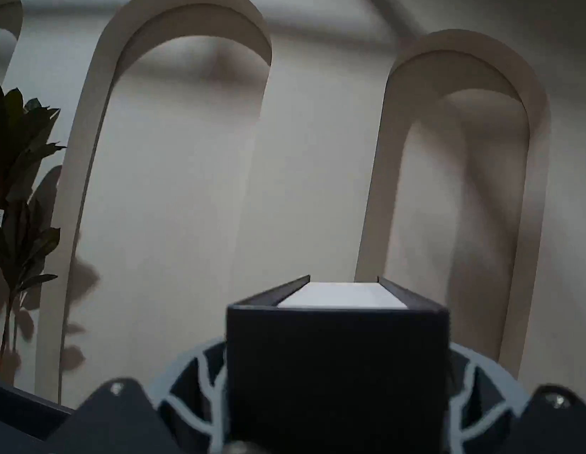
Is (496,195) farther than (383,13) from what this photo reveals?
Yes

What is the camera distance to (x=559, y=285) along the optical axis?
4.282 feet

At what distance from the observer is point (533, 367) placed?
1.291m

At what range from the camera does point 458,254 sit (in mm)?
1535

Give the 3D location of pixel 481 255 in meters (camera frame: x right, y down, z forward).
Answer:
(0.887, 0.133, 1.526)

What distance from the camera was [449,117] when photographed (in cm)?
157.7

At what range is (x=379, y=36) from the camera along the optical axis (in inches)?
55.97

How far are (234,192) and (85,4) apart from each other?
3.750 feet

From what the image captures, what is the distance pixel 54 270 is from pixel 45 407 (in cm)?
137.0

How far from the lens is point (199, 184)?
161.0 cm

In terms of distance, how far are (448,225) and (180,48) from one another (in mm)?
1543

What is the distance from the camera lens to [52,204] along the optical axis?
4.699 feet

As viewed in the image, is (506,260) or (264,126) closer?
(264,126)

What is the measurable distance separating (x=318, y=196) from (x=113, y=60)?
1.198 m

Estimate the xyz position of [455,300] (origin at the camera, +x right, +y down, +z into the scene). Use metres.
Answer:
(0.754, 0.348, 1.521)

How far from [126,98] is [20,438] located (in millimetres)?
1633

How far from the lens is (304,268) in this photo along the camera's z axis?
1.378m

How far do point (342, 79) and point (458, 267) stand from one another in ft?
3.277

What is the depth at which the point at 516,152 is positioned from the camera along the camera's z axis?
1547mm

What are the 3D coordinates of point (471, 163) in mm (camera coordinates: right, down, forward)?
(850, -313, 1558)

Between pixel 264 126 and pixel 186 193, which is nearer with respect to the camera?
pixel 264 126
